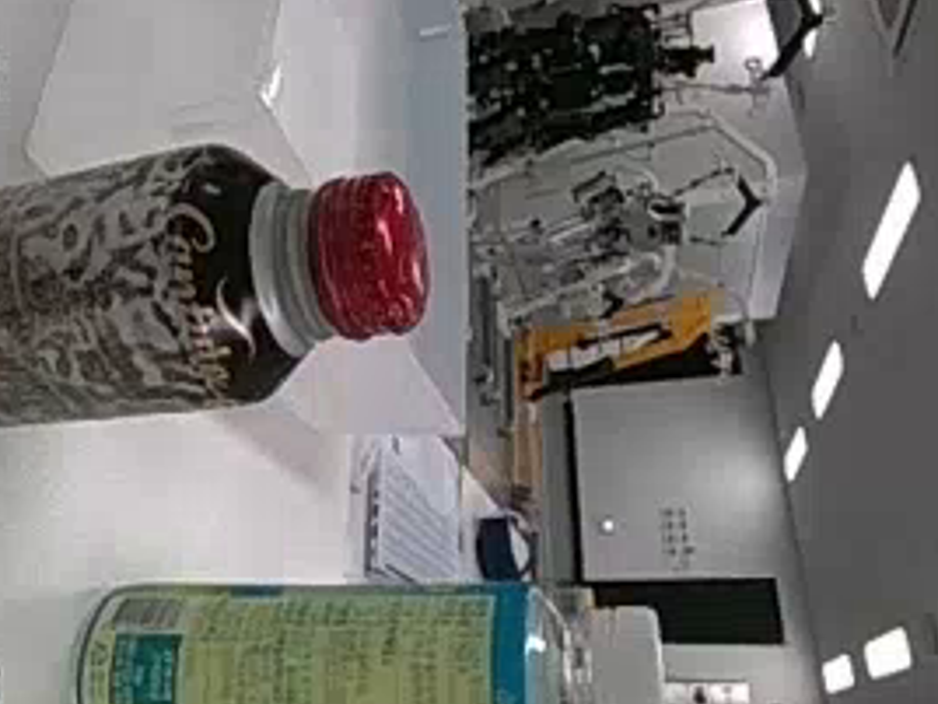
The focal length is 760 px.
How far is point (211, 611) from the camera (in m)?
0.239
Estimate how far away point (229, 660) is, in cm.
22.6
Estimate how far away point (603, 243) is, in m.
4.115
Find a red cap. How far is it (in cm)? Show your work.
Pixel: (372, 267)
Edges: (358, 180), (380, 333)
Size in the image = √((380 - 358)² + (333 - 180)²) = 155 px
Physical size ≈ 3.4 cm
Distance from the camera = focal length × physical size / size in the image = 760 × 3.4 / 155 = 16.7 cm
